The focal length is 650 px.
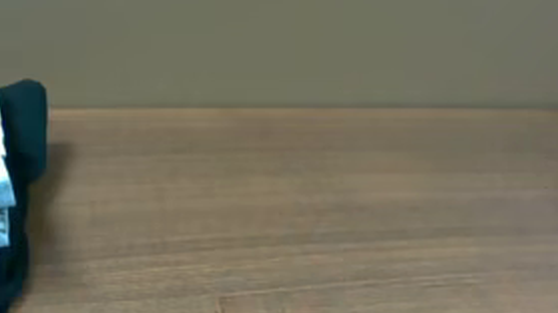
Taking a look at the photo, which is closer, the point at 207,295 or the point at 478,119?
the point at 207,295

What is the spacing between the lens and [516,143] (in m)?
0.646

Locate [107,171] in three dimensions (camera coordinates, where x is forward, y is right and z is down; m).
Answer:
(0.503, -0.136, 0.012)

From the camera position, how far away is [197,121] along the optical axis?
23.75 inches

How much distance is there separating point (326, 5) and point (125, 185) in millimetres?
263

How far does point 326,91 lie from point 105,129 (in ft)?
0.743

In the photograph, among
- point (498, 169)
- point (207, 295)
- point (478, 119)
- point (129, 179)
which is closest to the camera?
point (207, 295)

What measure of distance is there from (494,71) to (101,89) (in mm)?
404

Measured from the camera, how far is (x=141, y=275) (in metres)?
0.394

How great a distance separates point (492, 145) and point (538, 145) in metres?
0.049

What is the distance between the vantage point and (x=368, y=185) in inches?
21.04

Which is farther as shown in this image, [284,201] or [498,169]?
[498,169]

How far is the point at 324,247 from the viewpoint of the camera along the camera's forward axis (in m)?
0.447

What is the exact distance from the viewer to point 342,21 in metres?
0.632

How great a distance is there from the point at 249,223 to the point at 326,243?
0.055 meters

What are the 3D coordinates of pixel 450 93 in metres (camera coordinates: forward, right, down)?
(0.706, 0.177, -0.066)

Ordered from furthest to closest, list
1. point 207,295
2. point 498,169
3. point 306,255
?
point 498,169 → point 306,255 → point 207,295

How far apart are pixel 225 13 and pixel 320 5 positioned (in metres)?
0.089

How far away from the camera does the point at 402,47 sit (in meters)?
0.663

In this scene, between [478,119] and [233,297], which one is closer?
[233,297]

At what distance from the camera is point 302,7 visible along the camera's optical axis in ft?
2.015

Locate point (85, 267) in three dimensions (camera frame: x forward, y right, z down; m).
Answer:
(0.393, -0.121, 0.069)

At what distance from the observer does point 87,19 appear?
56.7cm
